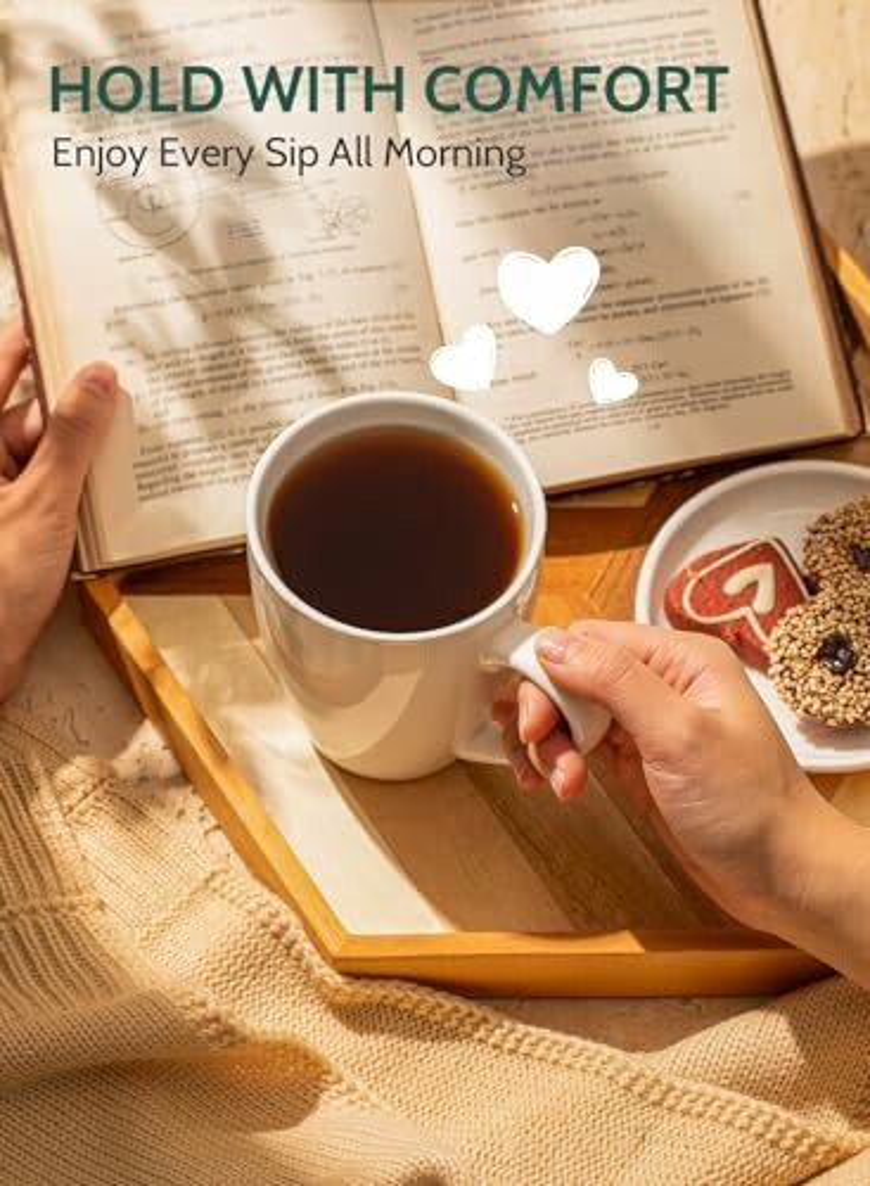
Input: Find the distance between the black coffee in mug at column 397, row 530 and the camera. Roughly is fine.
Output: 73 cm from the camera.
Input: Measure the white ceramic mug at column 423, row 667 to the black coffee in mug at column 397, row 530, straight line. Roughly is fine.
Output: Best guess: 5 cm.
Input: how far away is the white ceramic mug at column 423, row 667 from the camera in this shot
Roughly is fine.
Output: That's 70 cm.
Input: Report the depth value at the cookie at column 738, row 596. Roughly is fine.
Output: Roughly 79 cm.
Input: Estimate how far from the lens the surface at column 330, row 378 is. Roughly is fine.
Output: 81 cm.
